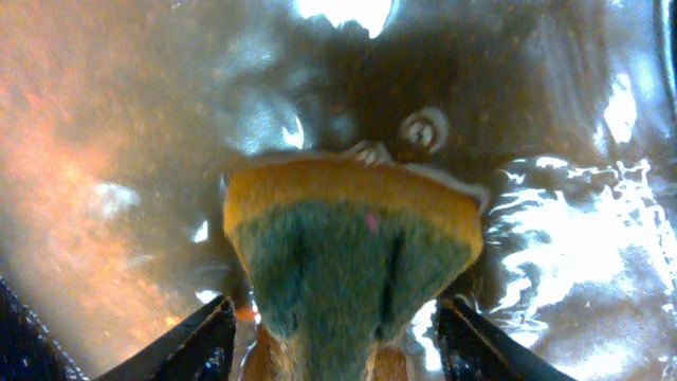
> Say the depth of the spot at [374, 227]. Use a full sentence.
From the lens, the spot at [374, 227] is about 7.2 cm away.
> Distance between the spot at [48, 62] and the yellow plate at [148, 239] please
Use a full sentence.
This image doesn't seem to have a yellow plate in it.
